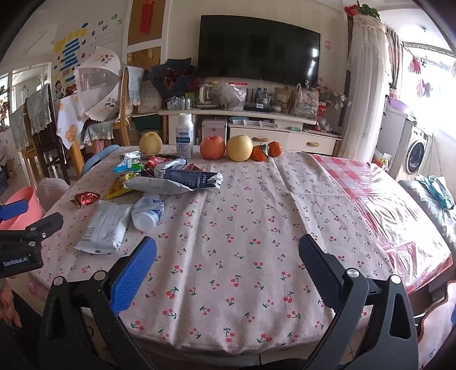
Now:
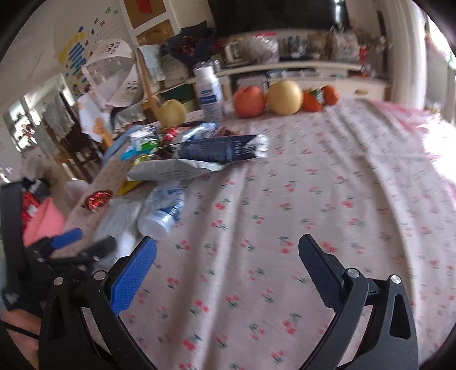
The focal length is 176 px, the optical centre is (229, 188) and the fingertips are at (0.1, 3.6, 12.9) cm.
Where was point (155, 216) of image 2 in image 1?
[148, 212]
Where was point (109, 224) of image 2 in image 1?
[104, 217]
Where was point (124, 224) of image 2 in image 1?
[118, 218]
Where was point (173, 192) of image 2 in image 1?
[157, 202]
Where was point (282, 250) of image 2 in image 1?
[228, 241]
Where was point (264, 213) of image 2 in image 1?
[217, 221]
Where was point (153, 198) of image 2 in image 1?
[141, 204]
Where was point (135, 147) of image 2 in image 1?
[126, 165]
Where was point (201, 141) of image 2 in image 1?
[179, 170]
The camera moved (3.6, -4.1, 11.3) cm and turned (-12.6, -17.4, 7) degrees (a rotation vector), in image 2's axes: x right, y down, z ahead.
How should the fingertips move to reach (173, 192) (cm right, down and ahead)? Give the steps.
In image 1: (157, 202)
Lens distortion: too large to triangulate
Depth ≈ 22.2 cm
Right of the camera = (x − centre x) × depth / focal length = (173 − 229) × 22.2 / 176 = -7.1 cm
Down from the camera = (y − centre y) × depth / focal length = (192 − 188) × 22.2 / 176 = 0.5 cm
From the fingertips = (right, down, depth) − fingertips = (-7.1, 0.5, 22.2) − (0.1, 3.6, 12.9) = (-7.2, -3.1, 9.3) cm
Between the fingers? no
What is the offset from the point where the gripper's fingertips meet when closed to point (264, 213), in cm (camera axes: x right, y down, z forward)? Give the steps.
In image 1: (217, 221)
Lens distortion: small
Without the rotation = (217, 221) rotated by (12.6, 17.4, -7) degrees = (273, 180)
Shift in y = 180 − 213 = -33 px
Pixels from centre = 180 − 188 = -8 px
Depth = (focal length × move down − pixels from centre × move ahead) / shift = (176 × (-4.1) − (-8) × 11.3) / (-33) = (-721.6 − (-90.4)) / (-33) = -631.2 / (-33) = 19.1 cm
Right of the camera = (x − centre x) × depth / focal length = (264 − 229) × 19.1 / 176 = 3.8 cm
Down from the camera = (y − centre y) × depth / focal length = (213 − 188) × 19.1 / 176 = 2.7 cm
From the fingertips = (right, down, depth) − fingertips = (3.8, 2.7, 19.1) − (0.1, 3.6, 12.9) = (3.7, -0.9, 6.2) cm
Between the fingers? no
